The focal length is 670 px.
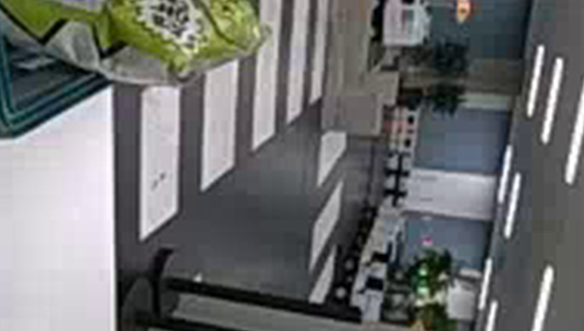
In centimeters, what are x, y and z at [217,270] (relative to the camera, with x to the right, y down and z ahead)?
(-44.3, 61.7, 390.4)

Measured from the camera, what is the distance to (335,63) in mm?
6876

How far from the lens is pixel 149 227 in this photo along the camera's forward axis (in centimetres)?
281.9

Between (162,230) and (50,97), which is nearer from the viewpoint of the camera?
(50,97)

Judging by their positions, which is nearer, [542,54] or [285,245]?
[285,245]

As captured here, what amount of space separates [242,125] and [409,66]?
445.10 inches

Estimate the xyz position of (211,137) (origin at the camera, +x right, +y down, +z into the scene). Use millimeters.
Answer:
(-428, -145, 3493)

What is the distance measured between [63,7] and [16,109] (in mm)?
66

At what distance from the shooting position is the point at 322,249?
825.8 cm

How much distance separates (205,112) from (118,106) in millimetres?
980

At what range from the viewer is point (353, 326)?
3.26 metres

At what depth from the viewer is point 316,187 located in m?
7.06

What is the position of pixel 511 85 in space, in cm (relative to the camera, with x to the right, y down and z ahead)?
(432.1, -161.2, 1458.1)

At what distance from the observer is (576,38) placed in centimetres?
968.1

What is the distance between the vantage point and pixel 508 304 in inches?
448.72

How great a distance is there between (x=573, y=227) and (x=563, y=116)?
216.3 cm

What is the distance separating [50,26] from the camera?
1.010 feet

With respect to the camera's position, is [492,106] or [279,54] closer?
[279,54]

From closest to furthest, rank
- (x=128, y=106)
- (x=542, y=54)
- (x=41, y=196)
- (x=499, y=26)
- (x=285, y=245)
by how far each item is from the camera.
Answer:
(x=41, y=196) → (x=128, y=106) → (x=285, y=245) → (x=542, y=54) → (x=499, y=26)

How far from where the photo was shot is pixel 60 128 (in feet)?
1.97

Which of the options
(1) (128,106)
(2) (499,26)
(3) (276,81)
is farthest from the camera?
(2) (499,26)

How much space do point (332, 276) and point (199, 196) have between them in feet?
21.72

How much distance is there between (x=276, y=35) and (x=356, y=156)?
6.05m
